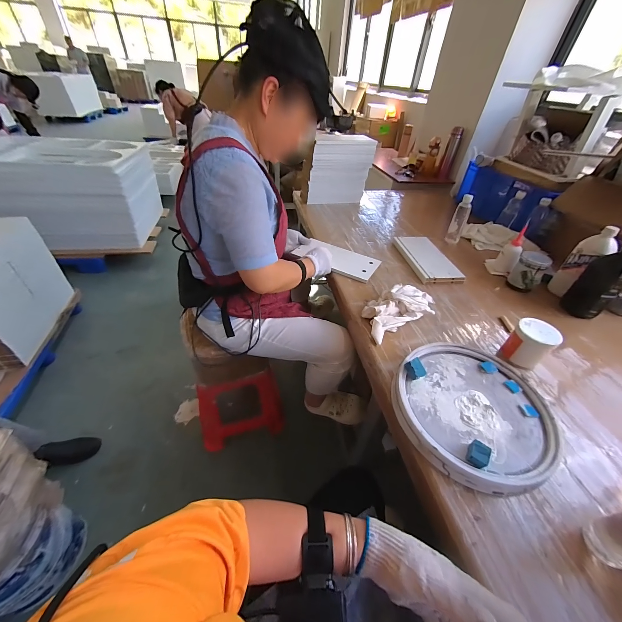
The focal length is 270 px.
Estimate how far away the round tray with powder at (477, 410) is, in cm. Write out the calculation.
Endpoints: (397, 419), (555, 419)
True size ~ 31.6 cm
Size in the image = 555 - 397 = 158 px
Depth = focal length * true size / size in the image = 270 * 31.6 / 158 = 54.0 cm
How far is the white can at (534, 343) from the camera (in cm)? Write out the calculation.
Endpoints: (547, 322), (515, 366)
True size ~ 12.9 cm
Size in the image = sqrt((547 - 515)**2 + (366 - 322)**2) = 54 px
Depth = focal length * true size / size in the image = 270 * 12.9 / 54 = 64.5 cm
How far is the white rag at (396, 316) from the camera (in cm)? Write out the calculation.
Endpoints: (370, 334), (432, 299)
True size ~ 19.8 cm
Size in the image = sqrt((432 - 370)**2 + (334 - 299)**2) = 71 px
Depth = focal length * true size / size in the image = 270 * 19.8 / 71 = 75.3 cm
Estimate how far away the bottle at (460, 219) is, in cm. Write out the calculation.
Endpoints: (469, 194), (449, 243)
True size ~ 21.7 cm
Size in the image = sqrt((469 - 449)**2 + (243 - 194)**2) = 53 px
Depth = focal length * true size / size in the image = 270 * 21.7 / 53 = 110.5 cm
